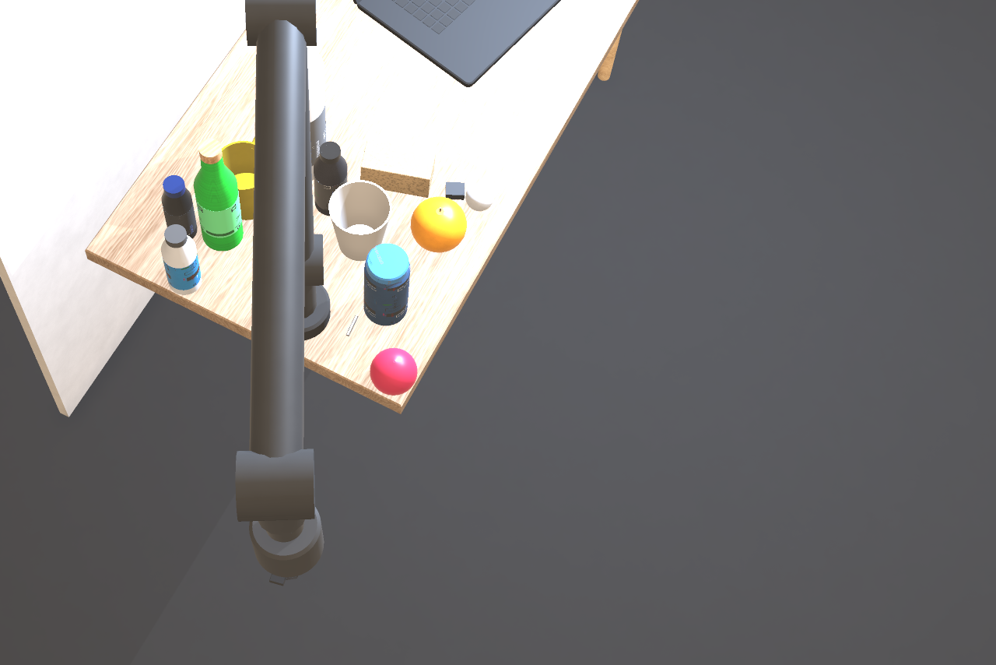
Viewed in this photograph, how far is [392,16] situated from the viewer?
95.21 inches

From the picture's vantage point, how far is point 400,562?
9.426 feet

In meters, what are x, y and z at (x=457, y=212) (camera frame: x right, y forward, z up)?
(-0.059, 2.204, 0.173)

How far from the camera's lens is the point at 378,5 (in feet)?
7.959

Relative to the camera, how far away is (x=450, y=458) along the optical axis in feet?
9.758

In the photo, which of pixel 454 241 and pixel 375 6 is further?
pixel 375 6

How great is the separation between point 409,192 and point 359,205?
98mm

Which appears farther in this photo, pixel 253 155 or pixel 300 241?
pixel 253 155

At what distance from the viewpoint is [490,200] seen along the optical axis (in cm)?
226.3

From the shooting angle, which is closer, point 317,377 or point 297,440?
point 297,440

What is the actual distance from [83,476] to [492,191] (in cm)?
111.0

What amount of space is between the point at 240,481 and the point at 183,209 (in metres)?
0.770

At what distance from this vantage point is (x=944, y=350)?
10.422 feet

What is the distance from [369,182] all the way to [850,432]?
1.337 metres

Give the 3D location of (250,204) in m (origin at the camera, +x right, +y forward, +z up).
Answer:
(-0.359, 2.210, 0.186)

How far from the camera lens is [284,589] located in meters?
2.831

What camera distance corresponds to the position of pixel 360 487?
9.619 feet
